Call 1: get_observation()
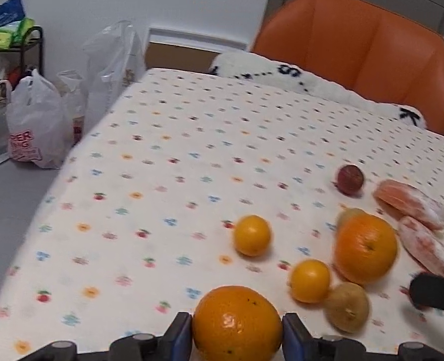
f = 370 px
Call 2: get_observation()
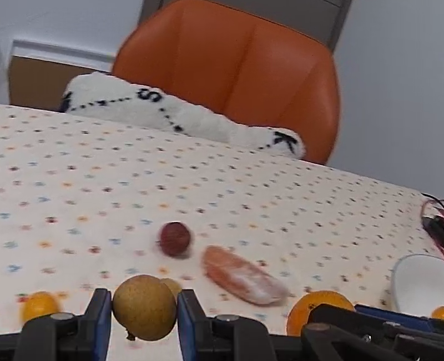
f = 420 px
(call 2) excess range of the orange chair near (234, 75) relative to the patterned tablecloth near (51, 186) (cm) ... 54.1
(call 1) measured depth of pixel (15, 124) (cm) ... 123.9
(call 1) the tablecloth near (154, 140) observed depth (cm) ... 32.0
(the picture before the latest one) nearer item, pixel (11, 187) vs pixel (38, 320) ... pixel (38, 320)
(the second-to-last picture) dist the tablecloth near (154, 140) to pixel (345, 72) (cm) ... 66.2
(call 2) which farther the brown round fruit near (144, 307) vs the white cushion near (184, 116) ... white cushion
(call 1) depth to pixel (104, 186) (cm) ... 25.4
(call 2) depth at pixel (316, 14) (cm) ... 174.3
